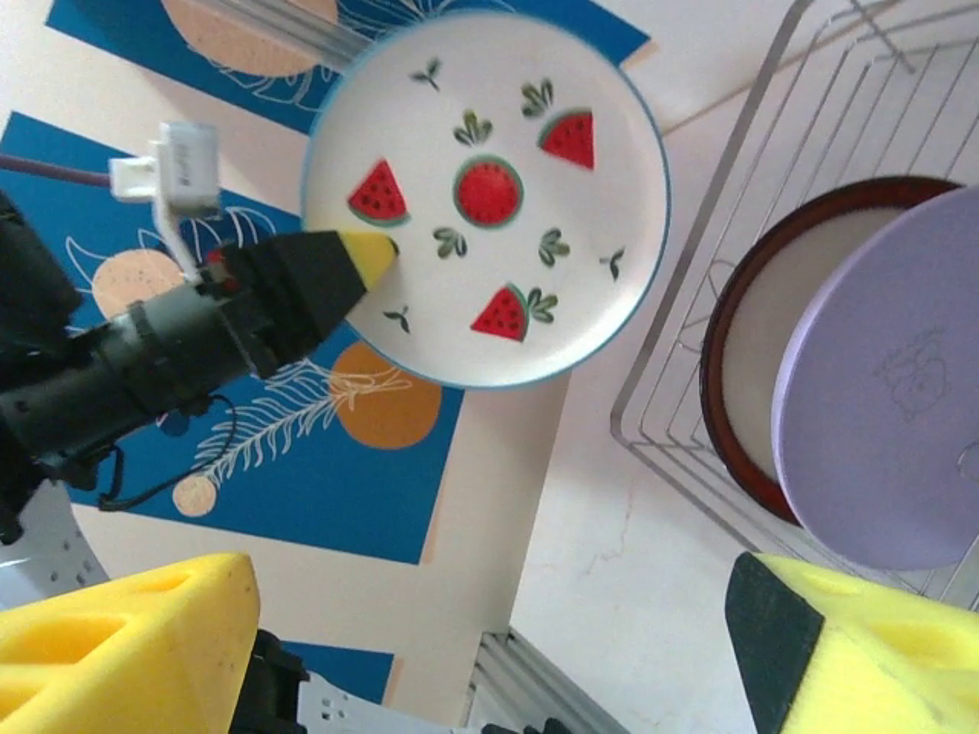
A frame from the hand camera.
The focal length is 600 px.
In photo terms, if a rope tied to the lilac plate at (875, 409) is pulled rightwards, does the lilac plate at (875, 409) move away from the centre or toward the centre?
away from the centre
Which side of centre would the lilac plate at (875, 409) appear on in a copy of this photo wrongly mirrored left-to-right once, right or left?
left
